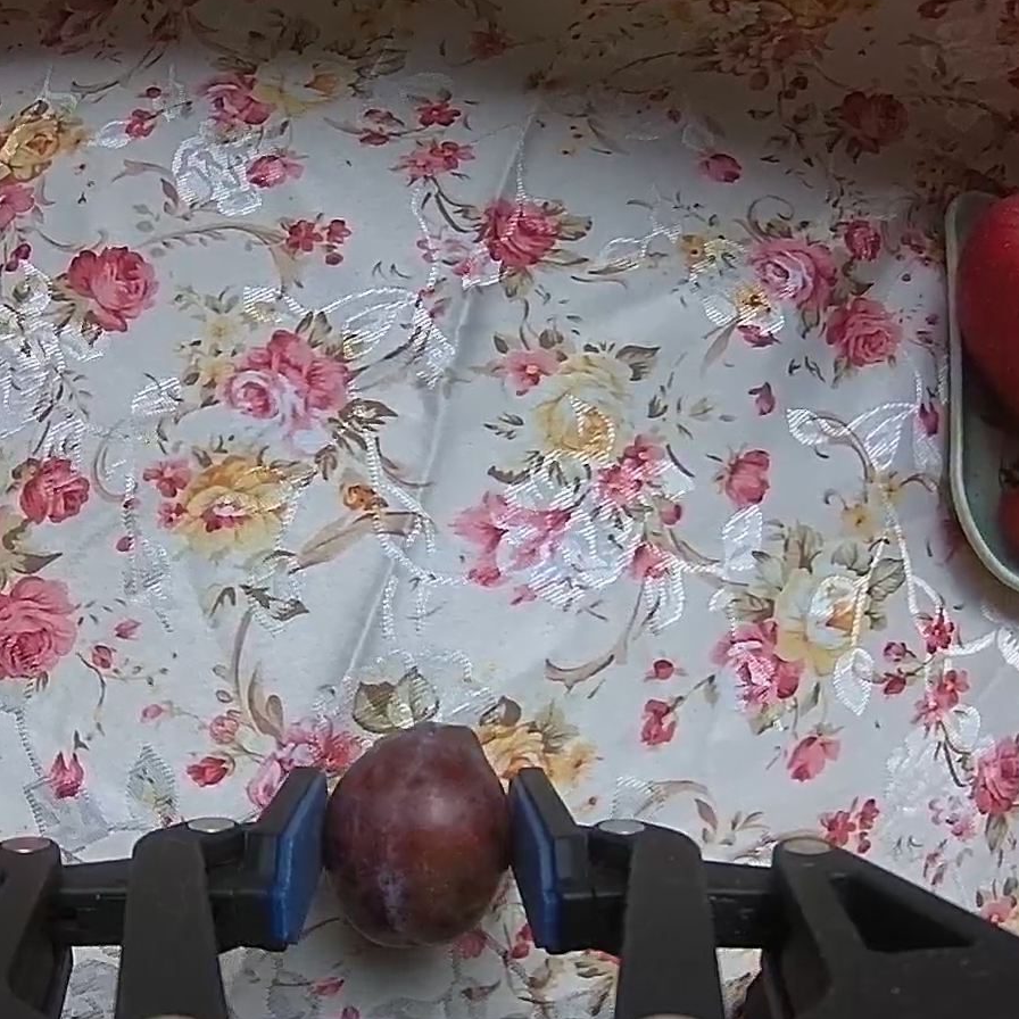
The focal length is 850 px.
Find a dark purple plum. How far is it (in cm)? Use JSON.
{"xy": [413, 831], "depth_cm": 13.2}
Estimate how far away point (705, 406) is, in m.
0.199
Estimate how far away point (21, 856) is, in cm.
9.0
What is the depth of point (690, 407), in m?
0.199
